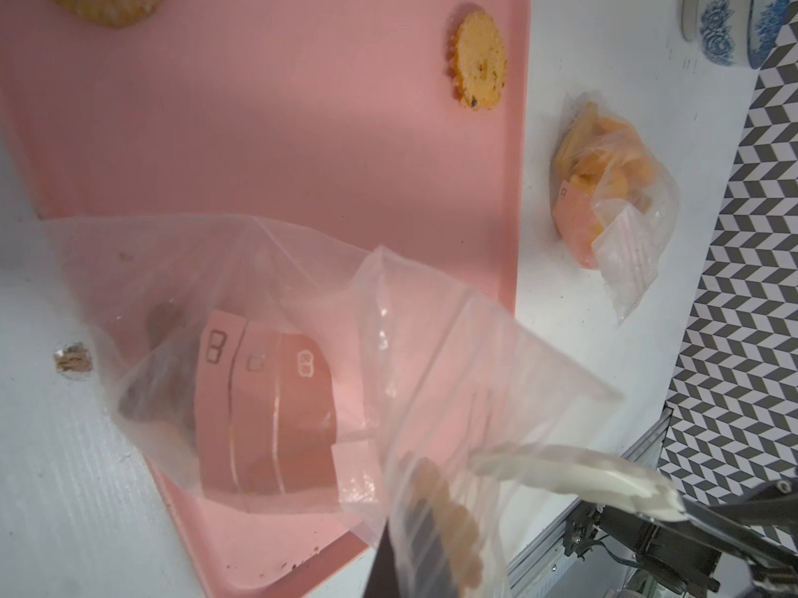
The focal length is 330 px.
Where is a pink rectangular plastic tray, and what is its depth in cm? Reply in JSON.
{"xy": [287, 110], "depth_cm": 13.9}
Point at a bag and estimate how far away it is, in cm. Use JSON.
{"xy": [616, 192], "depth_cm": 22.7}
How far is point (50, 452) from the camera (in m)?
0.12
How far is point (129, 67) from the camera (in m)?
0.11
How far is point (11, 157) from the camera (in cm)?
9.9
